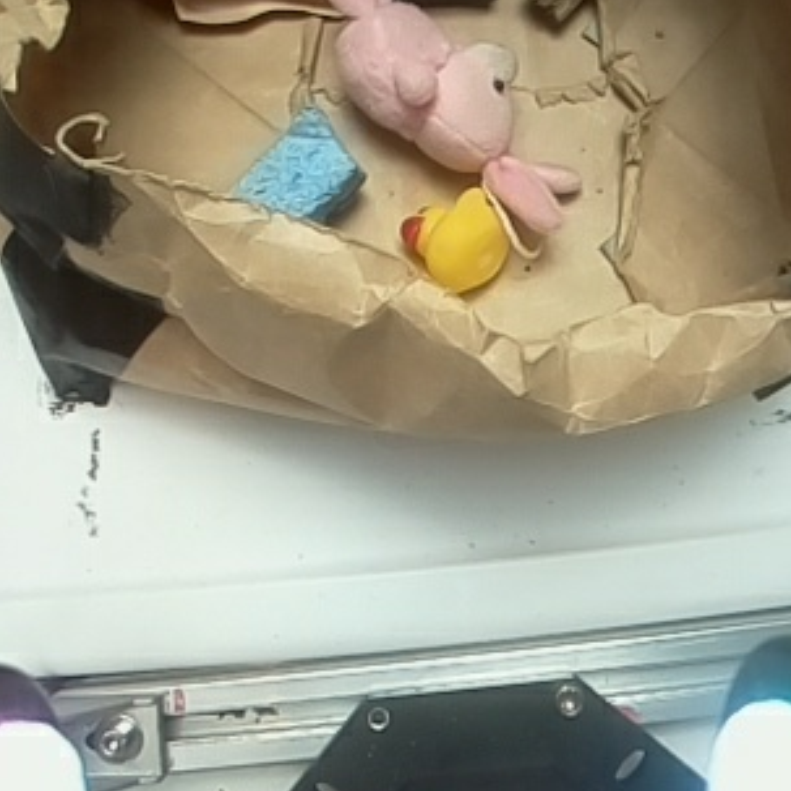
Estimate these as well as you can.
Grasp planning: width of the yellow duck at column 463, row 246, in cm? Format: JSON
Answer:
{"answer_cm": 2.8}
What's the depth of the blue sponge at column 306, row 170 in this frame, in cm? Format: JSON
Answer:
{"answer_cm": 27.7}
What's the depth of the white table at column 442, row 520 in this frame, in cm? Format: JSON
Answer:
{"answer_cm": 29.0}
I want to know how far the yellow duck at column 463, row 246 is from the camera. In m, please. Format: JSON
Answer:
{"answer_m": 0.281}
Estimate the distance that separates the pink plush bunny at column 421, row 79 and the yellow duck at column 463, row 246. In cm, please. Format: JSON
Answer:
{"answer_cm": 5.4}
